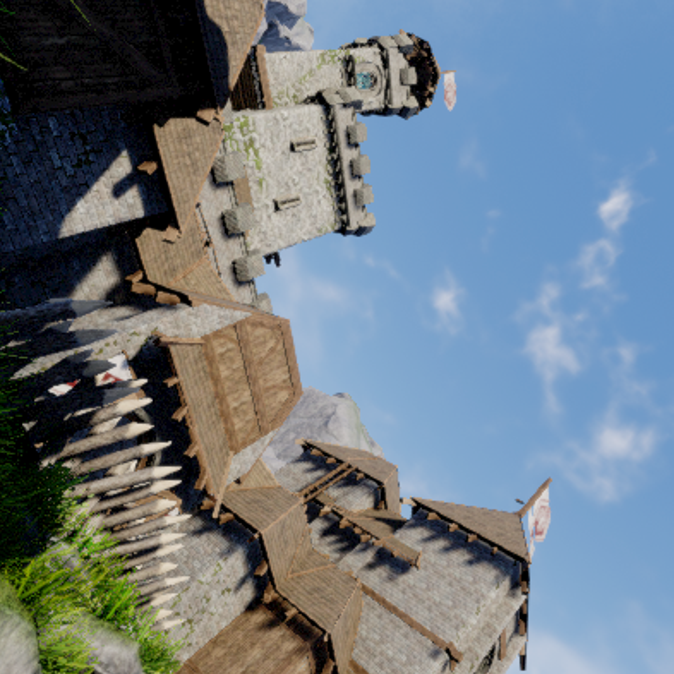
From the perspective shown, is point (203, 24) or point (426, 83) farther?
point (426, 83)

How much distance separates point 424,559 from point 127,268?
18.2m

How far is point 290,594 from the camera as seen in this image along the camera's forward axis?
2156 centimetres

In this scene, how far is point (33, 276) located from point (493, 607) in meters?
21.7

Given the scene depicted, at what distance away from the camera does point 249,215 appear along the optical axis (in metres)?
33.9

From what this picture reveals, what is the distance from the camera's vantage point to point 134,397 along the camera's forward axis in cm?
1524

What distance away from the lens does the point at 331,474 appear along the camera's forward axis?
31.3 metres

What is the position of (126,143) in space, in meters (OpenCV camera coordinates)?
(-5.08, -4.81, 14.54)

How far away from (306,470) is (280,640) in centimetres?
1325

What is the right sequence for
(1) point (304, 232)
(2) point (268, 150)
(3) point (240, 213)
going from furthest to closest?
(1) point (304, 232) → (2) point (268, 150) → (3) point (240, 213)

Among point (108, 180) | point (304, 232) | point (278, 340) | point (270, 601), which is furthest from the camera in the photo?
point (304, 232)

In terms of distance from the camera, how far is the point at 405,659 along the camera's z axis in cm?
2175

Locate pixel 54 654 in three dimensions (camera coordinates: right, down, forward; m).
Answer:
(-3.34, 3.84, 7.29)

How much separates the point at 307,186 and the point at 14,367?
37.6 meters

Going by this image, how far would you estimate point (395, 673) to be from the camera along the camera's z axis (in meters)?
21.4

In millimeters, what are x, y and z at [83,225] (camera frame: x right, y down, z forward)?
(-5990, -2705, 14389)

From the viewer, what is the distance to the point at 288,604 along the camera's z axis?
21.4m

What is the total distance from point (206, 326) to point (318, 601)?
11739 millimetres

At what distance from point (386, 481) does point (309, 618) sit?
11275mm

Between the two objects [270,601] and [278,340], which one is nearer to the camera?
[278,340]

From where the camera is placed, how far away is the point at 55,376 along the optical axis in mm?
8395

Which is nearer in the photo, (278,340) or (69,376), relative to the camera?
(69,376)

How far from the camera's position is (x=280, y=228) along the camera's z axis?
4306 centimetres
